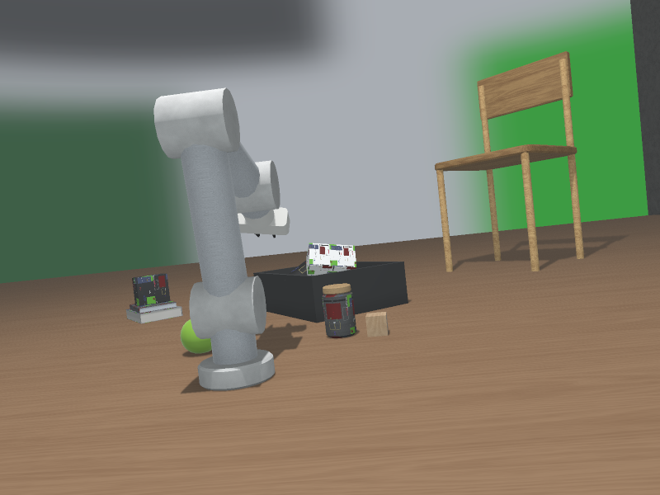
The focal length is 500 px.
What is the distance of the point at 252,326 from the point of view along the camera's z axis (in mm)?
803

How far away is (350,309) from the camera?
3.523ft

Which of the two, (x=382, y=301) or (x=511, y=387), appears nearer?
(x=511, y=387)

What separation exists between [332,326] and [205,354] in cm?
27.7

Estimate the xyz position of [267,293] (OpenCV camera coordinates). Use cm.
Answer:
(-19.1, 14.0, 153.4)

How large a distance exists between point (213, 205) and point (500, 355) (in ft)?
1.702

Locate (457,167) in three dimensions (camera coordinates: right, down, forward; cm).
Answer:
(53.2, -33.2, 208.8)

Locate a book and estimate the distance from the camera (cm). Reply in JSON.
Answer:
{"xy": [154, 314], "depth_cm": 161.5}

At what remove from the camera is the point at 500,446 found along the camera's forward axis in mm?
502

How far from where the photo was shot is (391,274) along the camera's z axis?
1.399m

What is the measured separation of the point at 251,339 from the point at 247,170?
0.971ft

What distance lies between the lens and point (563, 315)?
105.8 cm

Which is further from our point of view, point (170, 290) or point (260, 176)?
point (170, 290)

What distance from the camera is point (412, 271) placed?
231.2cm

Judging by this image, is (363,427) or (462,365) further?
(462,365)

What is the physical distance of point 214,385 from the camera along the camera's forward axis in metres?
0.789

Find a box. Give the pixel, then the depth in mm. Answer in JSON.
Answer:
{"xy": [330, 258], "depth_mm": 1396}

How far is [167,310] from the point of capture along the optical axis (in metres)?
1.638

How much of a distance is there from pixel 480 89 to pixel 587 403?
2.010 meters

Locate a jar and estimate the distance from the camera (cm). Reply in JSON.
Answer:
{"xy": [339, 311], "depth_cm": 106.4}
